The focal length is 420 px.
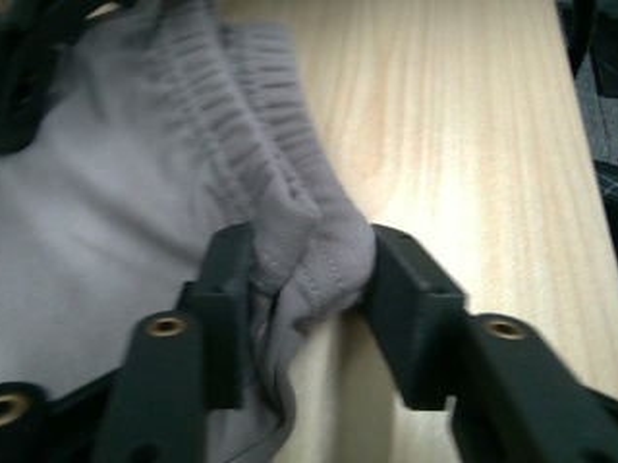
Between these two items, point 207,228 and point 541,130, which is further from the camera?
point 541,130

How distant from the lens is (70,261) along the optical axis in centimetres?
9.4

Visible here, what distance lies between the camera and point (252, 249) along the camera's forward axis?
0.092 meters

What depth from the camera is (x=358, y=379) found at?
10.3 cm

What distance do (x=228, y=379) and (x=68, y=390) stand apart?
39 mm

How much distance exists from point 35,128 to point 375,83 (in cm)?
11.1

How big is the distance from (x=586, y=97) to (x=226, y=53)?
1.217 metres

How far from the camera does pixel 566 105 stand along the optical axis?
0.153 meters

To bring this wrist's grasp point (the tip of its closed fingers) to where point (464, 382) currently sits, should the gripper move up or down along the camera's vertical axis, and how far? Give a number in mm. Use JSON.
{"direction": "down", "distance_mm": 17}

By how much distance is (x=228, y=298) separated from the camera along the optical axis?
0.226 ft

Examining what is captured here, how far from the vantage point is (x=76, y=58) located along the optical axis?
0.130 m

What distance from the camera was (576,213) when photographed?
13.2cm

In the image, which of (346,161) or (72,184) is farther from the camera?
(346,161)

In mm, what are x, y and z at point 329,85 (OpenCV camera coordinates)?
(7, -52, 151)

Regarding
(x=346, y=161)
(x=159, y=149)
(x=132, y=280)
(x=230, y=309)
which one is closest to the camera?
(x=230, y=309)

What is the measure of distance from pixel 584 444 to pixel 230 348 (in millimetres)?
49

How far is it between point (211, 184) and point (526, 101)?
0.379 feet

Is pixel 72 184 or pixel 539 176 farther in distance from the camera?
pixel 539 176

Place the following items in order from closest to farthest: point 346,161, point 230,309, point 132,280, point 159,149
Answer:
point 230,309 → point 132,280 → point 159,149 → point 346,161

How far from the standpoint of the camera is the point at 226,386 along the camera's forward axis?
72mm

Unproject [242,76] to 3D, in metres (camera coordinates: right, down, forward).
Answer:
(-0.021, -0.048, 0.127)

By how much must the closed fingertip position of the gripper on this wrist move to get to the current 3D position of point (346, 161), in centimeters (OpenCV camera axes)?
(1.2, -3.0, 2.3)

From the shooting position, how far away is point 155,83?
0.125 m

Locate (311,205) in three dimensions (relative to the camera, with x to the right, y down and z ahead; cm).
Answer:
(0.0, -0.6, 9.7)

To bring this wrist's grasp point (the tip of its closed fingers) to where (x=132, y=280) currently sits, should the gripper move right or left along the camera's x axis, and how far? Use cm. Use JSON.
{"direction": "left", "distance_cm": 4.1}

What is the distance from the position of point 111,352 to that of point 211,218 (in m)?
0.038

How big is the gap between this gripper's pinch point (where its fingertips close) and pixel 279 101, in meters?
0.047
